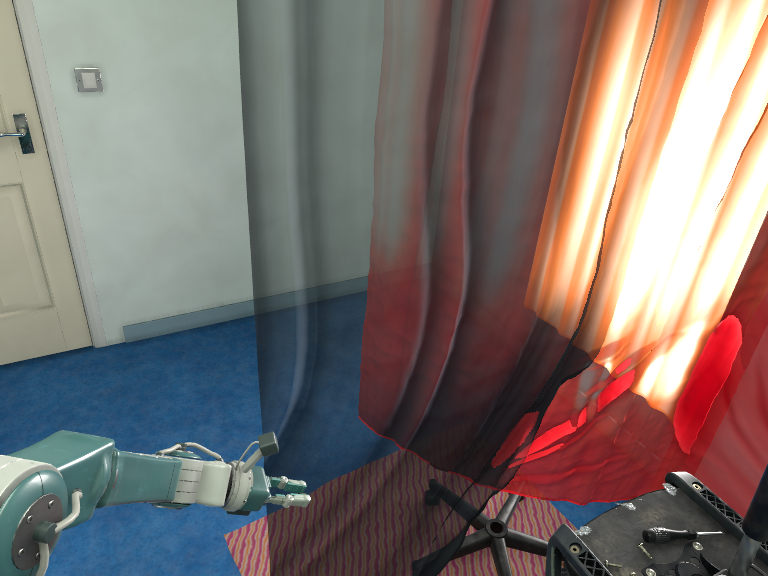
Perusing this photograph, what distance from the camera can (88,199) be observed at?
242.7 centimetres

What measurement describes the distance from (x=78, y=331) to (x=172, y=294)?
43.4 cm

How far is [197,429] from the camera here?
2368 millimetres

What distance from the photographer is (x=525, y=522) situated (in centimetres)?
209.0

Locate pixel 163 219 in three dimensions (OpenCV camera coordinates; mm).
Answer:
(-965, -300, 2614)

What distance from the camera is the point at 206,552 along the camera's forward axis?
191.5 cm

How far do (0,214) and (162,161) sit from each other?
0.639 metres

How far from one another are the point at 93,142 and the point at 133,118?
179mm

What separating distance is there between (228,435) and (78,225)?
1.062 m

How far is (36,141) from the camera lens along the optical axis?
7.392ft

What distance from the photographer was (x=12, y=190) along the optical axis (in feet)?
7.559

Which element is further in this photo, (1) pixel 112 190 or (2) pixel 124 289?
(2) pixel 124 289

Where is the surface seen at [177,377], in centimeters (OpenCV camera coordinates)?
(-90.7, 39.3, 262.4)

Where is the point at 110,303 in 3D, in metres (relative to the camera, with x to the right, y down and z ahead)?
(-1.230, 0.070, 2.688)

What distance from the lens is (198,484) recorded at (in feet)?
2.697

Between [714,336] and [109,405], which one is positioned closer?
[714,336]

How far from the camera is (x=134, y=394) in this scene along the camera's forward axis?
8.251 ft

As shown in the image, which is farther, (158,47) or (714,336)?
(158,47)

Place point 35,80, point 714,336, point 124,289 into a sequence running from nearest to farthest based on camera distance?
point 714,336 < point 35,80 < point 124,289

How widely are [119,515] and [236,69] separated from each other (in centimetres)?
174.3

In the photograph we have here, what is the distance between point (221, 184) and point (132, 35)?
26.90 inches

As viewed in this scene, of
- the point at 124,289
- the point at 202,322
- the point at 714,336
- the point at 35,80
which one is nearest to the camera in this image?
the point at 714,336

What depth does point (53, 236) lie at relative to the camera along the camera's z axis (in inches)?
96.39
